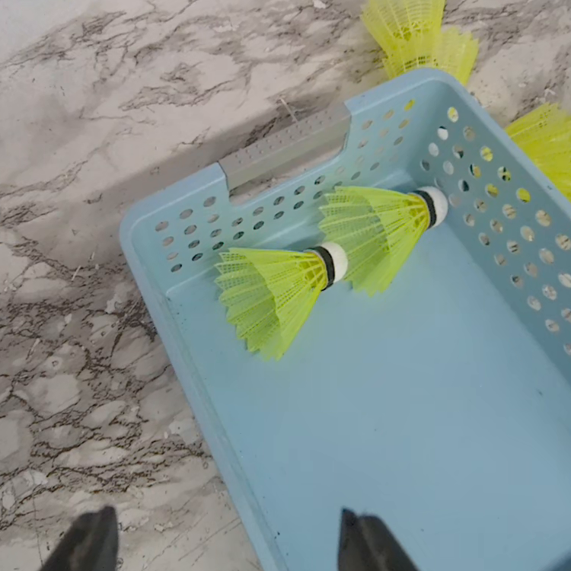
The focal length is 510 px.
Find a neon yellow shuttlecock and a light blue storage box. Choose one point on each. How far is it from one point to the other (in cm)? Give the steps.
Neon yellow shuttlecock: at (375, 221), depth ≈ 29.8 cm
Light blue storage box: at (507, 408), depth ≈ 29.7 cm
Gap in the image plane ≈ 12.7 cm
Depth gap = 29.8 − 29.7 = 0.1 cm
Distance = √(gap in the image plane² + depth gap²) = √(12.7² + 0.1²) = 12.7 cm
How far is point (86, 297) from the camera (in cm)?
33.8
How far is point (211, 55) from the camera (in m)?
0.420
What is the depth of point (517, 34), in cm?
41.6
